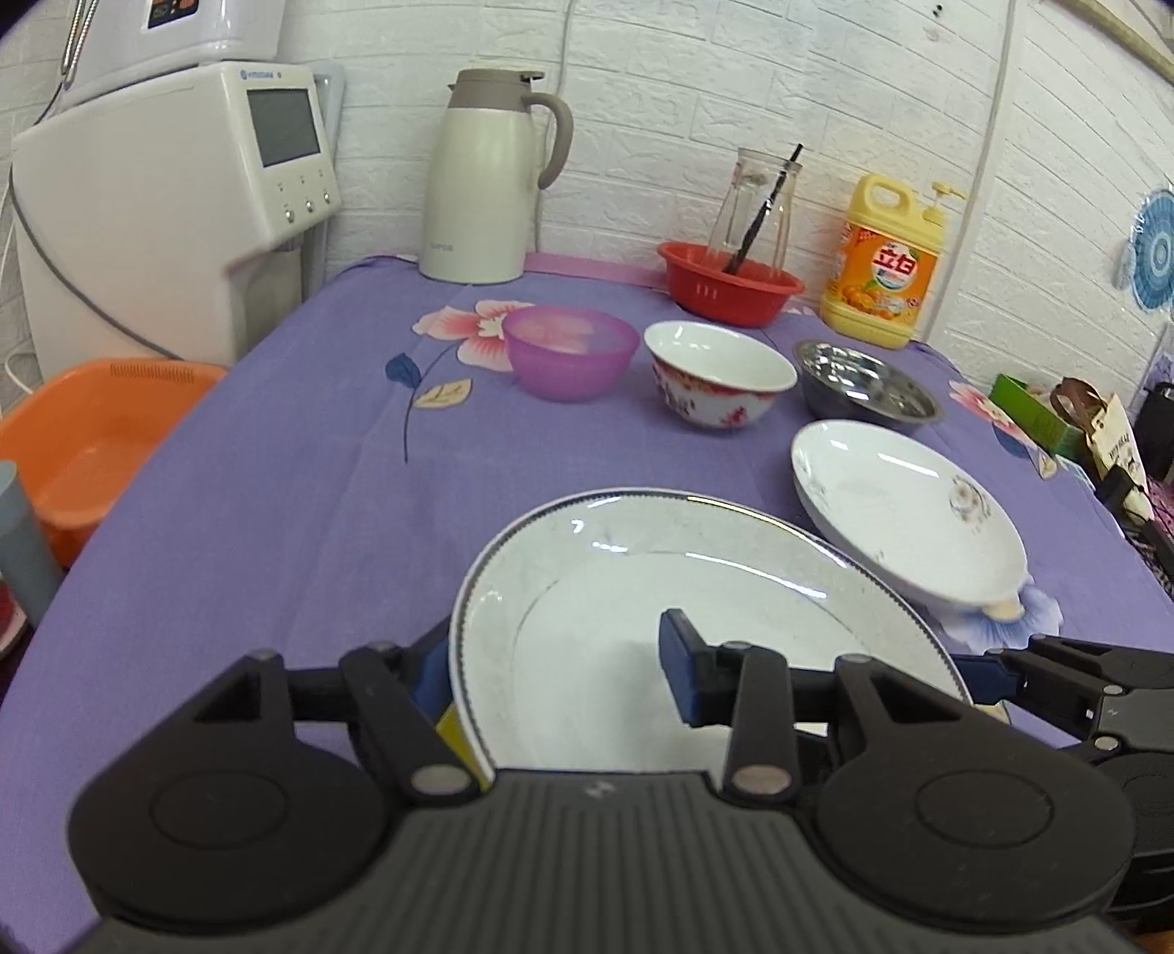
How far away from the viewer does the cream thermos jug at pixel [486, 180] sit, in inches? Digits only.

20.5

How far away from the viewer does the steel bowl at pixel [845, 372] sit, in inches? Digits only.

18.4

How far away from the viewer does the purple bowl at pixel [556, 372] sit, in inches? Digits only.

14.2

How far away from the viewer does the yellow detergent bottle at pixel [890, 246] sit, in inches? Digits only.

24.1

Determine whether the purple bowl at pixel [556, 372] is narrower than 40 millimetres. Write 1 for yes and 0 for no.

0

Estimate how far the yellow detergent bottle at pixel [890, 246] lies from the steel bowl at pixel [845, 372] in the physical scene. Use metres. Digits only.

0.304

